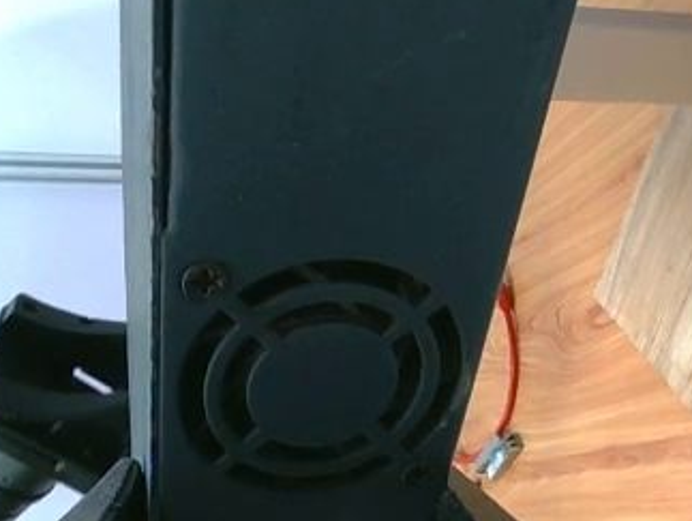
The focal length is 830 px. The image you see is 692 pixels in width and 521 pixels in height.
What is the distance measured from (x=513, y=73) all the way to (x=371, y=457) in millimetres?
53

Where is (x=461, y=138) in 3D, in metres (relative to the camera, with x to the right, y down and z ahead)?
(0.012, -0.013, 0.093)

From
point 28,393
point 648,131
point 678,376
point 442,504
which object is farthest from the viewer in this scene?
point 648,131

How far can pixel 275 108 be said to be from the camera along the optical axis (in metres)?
0.085

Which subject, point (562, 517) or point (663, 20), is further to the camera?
point (562, 517)

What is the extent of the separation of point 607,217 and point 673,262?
8.7 centimetres

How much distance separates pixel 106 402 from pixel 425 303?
1.114 ft

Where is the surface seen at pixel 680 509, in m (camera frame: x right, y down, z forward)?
(0.193, 0.144, 0.475)

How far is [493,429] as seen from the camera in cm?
70.0

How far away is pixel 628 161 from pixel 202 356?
0.487 m

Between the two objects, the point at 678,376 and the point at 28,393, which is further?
the point at 678,376

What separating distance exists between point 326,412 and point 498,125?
4.1cm

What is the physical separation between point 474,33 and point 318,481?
6.1 cm

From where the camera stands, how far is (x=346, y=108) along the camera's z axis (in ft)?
0.287

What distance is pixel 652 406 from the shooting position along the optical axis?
0.503 m

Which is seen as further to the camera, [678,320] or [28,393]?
[678,320]

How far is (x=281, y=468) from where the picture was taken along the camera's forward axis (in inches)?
4.30

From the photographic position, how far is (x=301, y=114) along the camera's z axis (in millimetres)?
87

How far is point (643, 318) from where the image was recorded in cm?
49.8

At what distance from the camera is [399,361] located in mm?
106

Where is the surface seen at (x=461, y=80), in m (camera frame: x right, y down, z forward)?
(0.012, -0.019, 0.090)

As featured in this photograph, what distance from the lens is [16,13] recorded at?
0.821 m

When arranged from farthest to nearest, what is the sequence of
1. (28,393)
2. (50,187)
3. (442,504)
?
(50,187) → (28,393) → (442,504)
